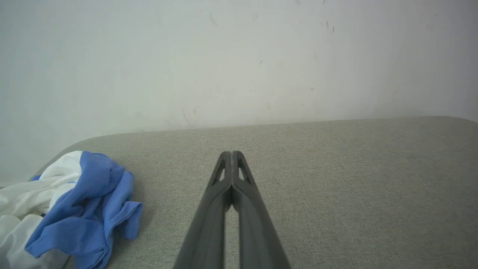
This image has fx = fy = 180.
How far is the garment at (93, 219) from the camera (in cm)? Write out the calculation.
Actual span ~ 12.2 cm
Opposite edges: (72, 254), (124, 170)
Span in pixels = sqrt((124 - 72)**2 + (254 - 170)**2) = 99 px
Depth = focal length * actual span / span in pixels = 180 * 12.2 / 99 = 22.2 cm
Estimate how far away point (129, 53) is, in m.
0.474
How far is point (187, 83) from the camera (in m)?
0.521
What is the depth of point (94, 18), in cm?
42.8
